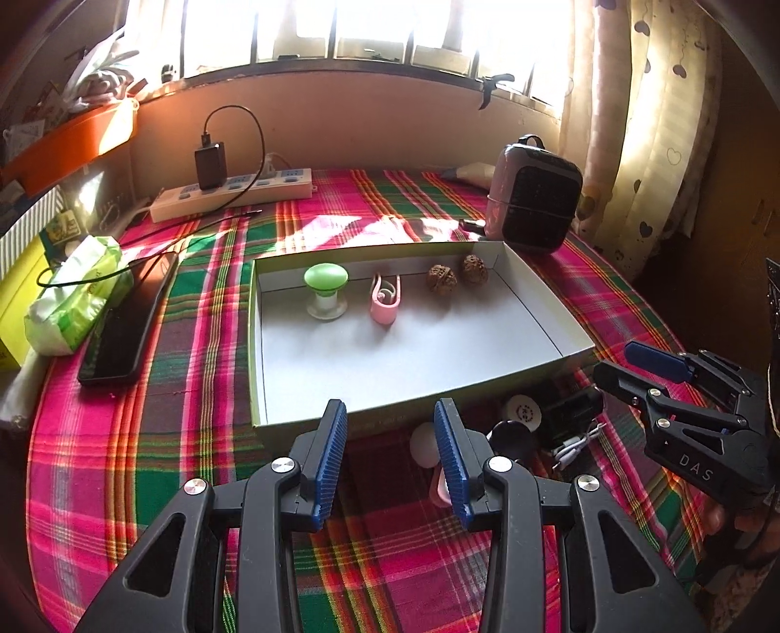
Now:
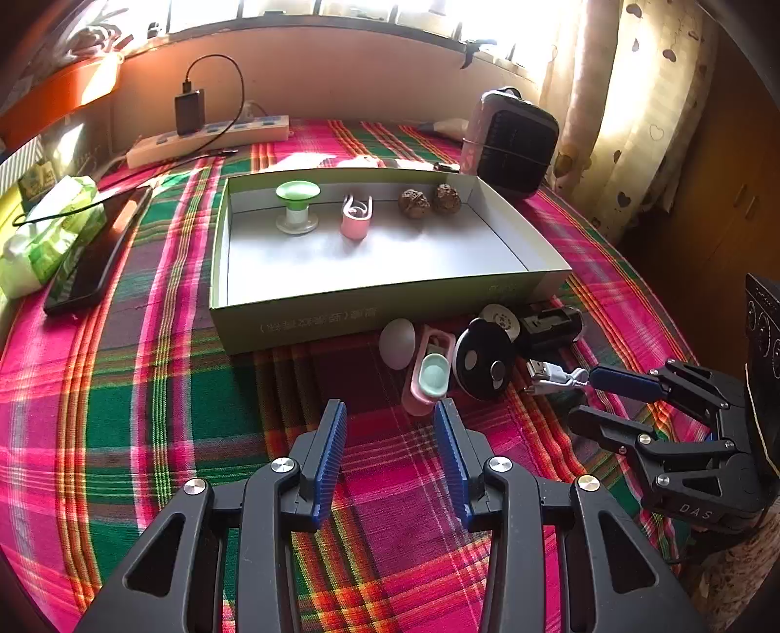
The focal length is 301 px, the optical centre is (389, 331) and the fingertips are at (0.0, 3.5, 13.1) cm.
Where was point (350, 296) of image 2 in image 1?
[382, 412]
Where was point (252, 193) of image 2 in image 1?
[280, 274]
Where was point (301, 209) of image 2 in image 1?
[330, 295]
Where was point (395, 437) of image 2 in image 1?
[422, 526]
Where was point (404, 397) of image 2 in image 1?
[432, 491]
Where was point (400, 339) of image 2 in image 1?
[430, 441]
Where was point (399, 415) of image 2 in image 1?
[427, 507]
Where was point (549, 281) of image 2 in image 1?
[573, 362]
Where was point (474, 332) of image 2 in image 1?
[498, 435]
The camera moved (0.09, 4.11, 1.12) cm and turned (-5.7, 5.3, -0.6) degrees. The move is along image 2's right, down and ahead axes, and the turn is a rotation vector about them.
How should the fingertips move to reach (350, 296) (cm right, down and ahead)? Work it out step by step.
Same point in image 1: (382, 412)
Lens distortion: small
Corrected for the turn = (382, 412) rotated by (5.7, -5.3, 0.6) degrees = (354, 381)
Shift in y = 381 - 296 = 85 px
Pixels from centre = 381 - 331 = 50 px
Depth = (focal length * move down - pixels from centre * move ahead) / shift = (301 * 4.11 - 50 * 1.12) / 85 = (1237.11 - 56) / 85 = 1181.11 / 85 = 13.9 cm
Right of the camera = (x - centre x) * depth / focal length = (350 - 389) * 13.9 / 301 = -1.8 cm
Down from the camera = (y - centre y) * depth / focal length = (296 - 331) * 13.9 / 301 = -1.6 cm
Offset = (right, down, depth) - fingertips = (-1.8, -1.6, 13.9) - (0.0, 3.5, 13.1) = (-1.8, -5.1, 0.8) cm
Between the fingers? no
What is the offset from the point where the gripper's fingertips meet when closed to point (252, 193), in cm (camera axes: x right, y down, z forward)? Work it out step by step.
Same point in image 1: (280, 274)
Lens distortion: too large to triangulate
Estimated depth: about 20.8 cm
Right of the camera: about -11.2 cm
Down from the camera: about -11.2 cm
Offset = (right, down, depth) - fingertips = (-11.2, -11.2, 20.8) - (0.0, 3.5, 13.1) = (-11.2, -14.7, 7.7) cm
Between the fingers? no
